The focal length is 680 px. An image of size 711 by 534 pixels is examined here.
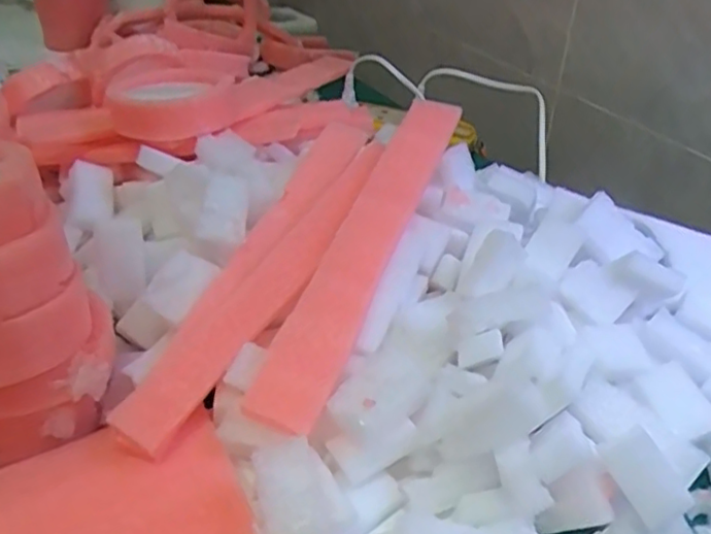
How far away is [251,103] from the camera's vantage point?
0.629 metres

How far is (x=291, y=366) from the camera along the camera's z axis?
402mm

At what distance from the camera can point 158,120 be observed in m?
0.566

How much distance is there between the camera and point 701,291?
0.479 meters

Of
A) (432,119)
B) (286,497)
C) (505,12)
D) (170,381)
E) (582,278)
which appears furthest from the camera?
(505,12)

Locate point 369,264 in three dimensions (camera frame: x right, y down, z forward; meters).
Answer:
(0.009, -0.002, 0.454)

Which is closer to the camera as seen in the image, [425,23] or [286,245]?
[286,245]

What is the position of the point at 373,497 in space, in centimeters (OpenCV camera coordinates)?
(1.0, 12.7, 37.5)

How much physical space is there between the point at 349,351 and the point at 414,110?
219 mm

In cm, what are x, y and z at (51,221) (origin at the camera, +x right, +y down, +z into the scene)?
(-15.7, -2.4, 35.1)

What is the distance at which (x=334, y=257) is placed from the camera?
1.493ft

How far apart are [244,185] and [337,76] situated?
30.9 centimetres

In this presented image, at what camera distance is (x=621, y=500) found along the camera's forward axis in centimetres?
36.8

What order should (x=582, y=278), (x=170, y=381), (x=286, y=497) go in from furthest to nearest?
(x=582, y=278), (x=170, y=381), (x=286, y=497)

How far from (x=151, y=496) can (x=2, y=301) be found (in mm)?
132

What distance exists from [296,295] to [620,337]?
0.207 m

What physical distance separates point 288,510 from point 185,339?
0.457ft

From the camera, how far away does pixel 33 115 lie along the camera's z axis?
2.120 ft

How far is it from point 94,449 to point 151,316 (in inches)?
4.21

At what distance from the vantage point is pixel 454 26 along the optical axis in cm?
94.2

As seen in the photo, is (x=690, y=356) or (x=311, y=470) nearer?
(x=311, y=470)

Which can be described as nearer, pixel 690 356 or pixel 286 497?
pixel 286 497

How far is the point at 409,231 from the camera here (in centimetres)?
47.3
